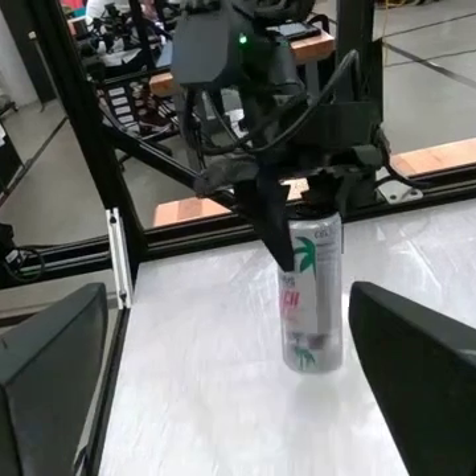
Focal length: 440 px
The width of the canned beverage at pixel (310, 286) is 5.4 cm.
